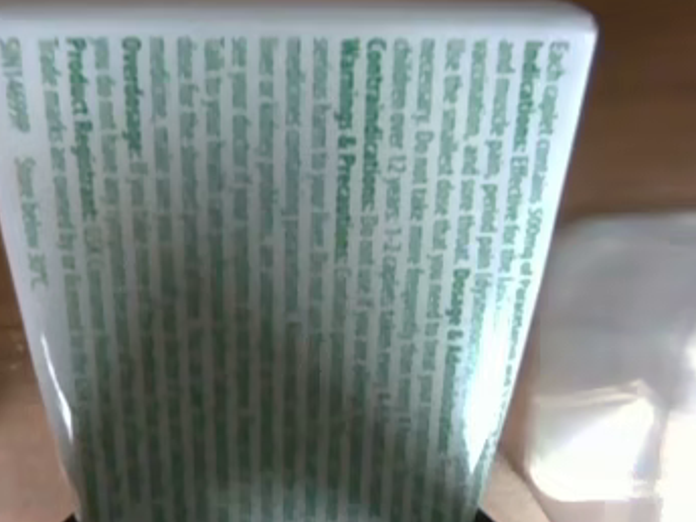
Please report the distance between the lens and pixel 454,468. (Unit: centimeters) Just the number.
7.4
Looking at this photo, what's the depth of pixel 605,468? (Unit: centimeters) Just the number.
26.9
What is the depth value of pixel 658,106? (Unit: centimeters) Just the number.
23.7
